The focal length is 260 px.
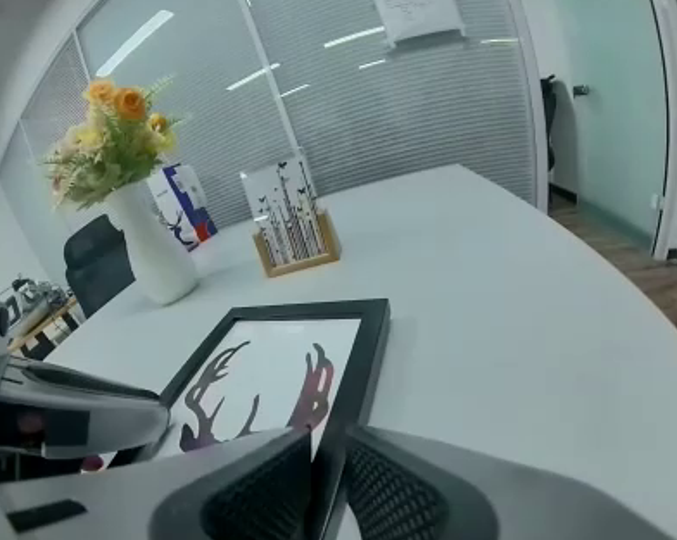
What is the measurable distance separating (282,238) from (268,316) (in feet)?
0.496

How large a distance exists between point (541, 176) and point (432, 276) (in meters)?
1.269

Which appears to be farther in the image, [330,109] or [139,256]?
[330,109]

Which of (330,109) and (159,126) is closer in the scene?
(159,126)

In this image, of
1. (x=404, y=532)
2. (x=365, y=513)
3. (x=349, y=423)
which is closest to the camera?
(x=404, y=532)

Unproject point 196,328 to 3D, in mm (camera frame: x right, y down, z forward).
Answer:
(-167, 66, 275)

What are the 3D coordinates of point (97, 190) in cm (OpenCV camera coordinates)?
(-34.4, -12.6, 29.1)

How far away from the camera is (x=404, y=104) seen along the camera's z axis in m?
1.035

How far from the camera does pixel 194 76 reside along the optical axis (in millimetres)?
1060

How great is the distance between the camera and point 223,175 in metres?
1.294

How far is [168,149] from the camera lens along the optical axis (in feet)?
1.214

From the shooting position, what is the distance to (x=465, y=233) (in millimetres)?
284

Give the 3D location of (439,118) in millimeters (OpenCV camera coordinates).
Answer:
(436, -667, 1037)

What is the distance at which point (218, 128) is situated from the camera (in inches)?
46.41

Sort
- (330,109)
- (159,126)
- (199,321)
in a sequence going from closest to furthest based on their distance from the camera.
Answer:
(199,321)
(159,126)
(330,109)

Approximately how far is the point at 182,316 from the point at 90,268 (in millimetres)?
1190

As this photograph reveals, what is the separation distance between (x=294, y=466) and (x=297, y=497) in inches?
0.65

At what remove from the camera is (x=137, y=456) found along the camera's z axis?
11.5 centimetres

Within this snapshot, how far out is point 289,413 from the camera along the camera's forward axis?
12.4cm

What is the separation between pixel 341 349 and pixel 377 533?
9.6 cm

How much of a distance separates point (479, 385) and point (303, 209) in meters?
0.268

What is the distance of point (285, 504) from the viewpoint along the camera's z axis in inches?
2.92

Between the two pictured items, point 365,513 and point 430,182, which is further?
point 430,182
